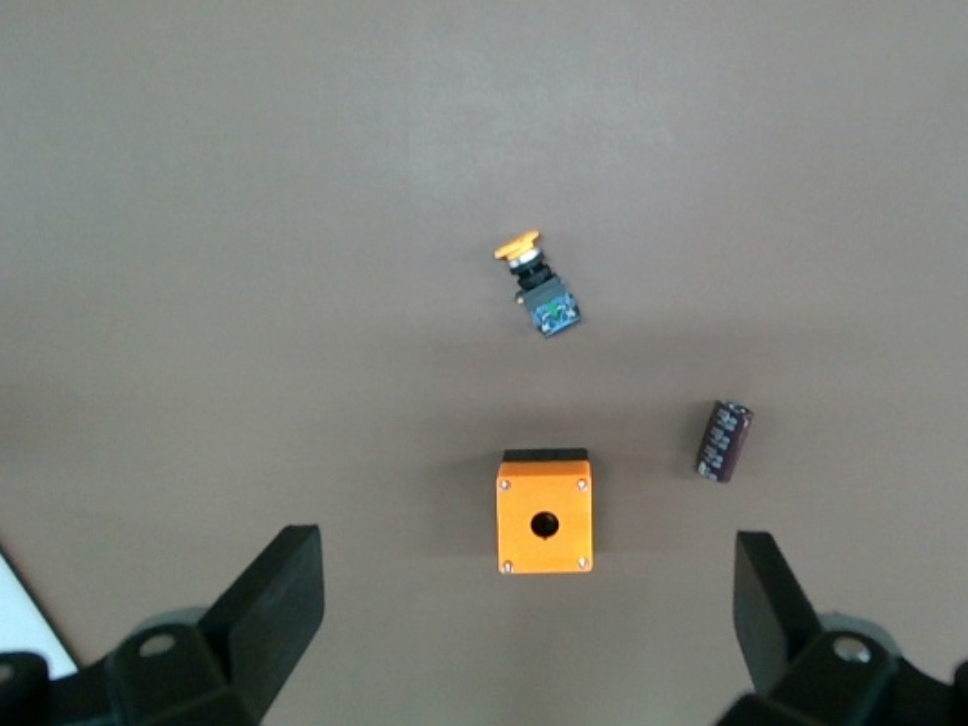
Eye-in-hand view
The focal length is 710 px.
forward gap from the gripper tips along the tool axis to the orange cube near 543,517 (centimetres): 36.5
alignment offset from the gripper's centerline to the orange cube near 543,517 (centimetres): left: 1.5; down: 15.8
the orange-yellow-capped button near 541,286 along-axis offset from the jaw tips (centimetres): 39.0
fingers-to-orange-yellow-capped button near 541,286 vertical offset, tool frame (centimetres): up: 1.9
